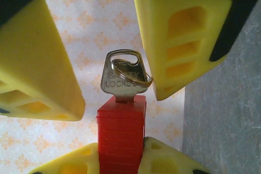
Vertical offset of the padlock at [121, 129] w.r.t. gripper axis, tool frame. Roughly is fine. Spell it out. Up: two centimetres.
